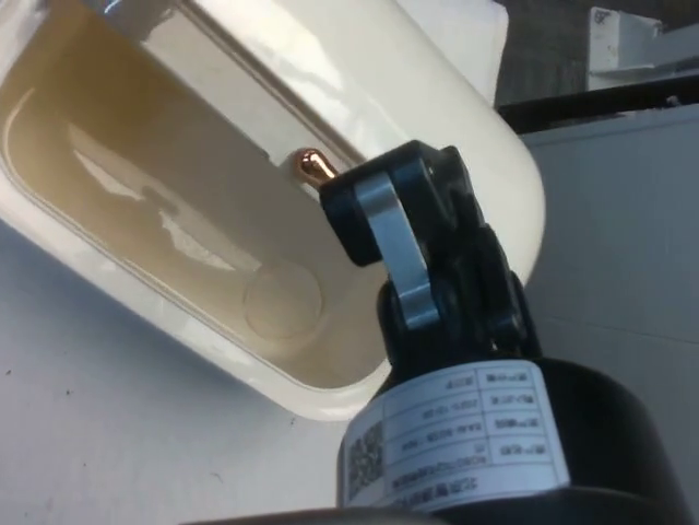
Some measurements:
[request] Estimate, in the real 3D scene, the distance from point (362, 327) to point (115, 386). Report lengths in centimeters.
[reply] I'd say 20.4 cm.
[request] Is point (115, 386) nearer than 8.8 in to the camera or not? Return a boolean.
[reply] False
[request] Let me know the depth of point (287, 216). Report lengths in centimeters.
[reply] Close to 57.8 cm.
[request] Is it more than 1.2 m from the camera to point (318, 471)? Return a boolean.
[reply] False
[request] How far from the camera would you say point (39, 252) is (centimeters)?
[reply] Depth: 50.1 cm.
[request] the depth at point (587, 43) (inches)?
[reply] Point (587, 43) sits about 69.3 in away.
